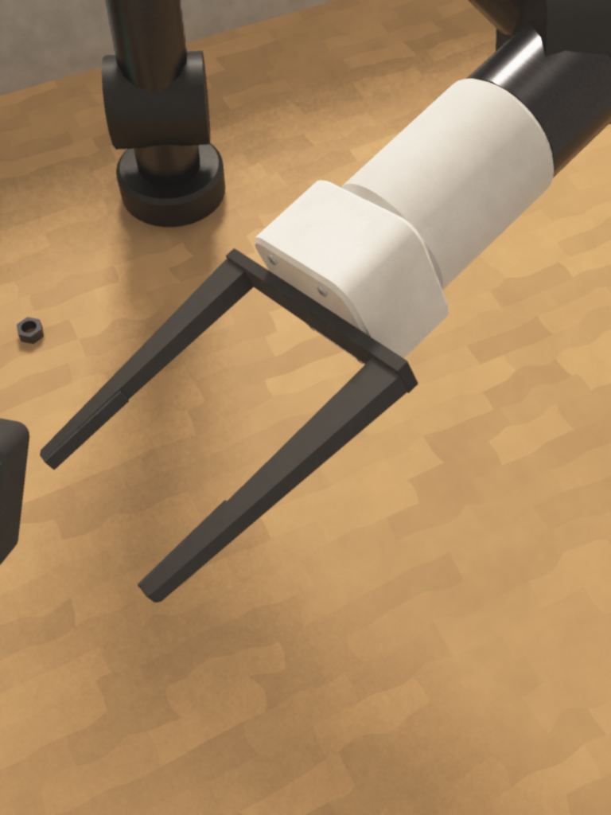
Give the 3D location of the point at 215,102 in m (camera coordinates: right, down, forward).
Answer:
(-0.093, -0.318, 0.880)

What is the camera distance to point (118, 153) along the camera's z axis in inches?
32.94

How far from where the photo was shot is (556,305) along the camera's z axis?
2.402 feet

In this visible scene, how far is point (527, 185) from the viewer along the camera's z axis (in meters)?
0.349

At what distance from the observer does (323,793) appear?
1.704 feet

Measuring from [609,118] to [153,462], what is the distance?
0.409 m

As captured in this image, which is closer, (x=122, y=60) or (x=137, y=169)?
(x=122, y=60)

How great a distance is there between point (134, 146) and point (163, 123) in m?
0.040

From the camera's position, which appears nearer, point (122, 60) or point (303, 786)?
point (303, 786)

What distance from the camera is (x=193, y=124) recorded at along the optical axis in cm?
69.8

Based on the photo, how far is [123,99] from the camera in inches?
26.89

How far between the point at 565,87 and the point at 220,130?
565mm

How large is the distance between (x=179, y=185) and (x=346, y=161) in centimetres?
17.4

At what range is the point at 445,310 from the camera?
0.352 metres

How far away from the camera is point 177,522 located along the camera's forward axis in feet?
2.029

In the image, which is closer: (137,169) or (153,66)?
(153,66)

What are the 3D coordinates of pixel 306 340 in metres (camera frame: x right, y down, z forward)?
(0.001, -0.057, 0.710)
